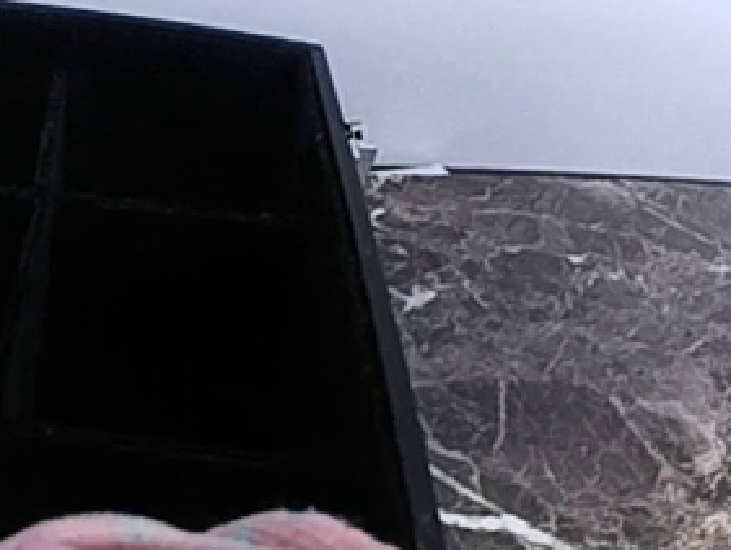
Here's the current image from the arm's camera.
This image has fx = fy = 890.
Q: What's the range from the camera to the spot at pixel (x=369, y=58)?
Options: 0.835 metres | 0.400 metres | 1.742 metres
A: 0.400 metres
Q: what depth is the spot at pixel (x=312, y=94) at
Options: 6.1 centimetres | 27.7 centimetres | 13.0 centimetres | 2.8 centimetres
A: 27.7 centimetres
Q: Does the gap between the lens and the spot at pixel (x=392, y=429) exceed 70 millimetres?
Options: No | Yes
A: Yes
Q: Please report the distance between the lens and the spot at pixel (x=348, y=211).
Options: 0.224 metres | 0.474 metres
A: 0.224 metres
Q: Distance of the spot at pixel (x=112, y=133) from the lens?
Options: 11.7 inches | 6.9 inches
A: 11.7 inches
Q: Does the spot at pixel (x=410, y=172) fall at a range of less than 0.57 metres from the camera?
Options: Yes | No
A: Yes
